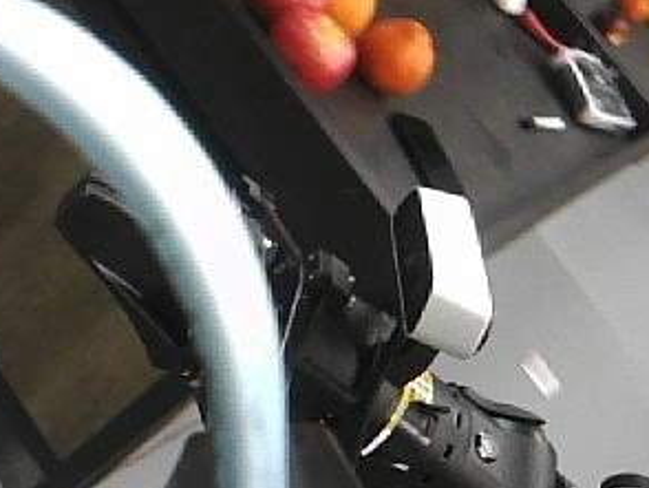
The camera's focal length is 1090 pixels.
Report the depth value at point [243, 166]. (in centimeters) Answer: about 106.3 cm
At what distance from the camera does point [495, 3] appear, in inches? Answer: about 71.6 in
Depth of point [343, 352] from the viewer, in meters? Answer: about 0.440 m
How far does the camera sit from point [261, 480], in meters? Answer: about 0.101 m
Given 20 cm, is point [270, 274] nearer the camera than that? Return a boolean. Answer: false
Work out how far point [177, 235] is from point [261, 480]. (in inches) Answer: about 1.0 in
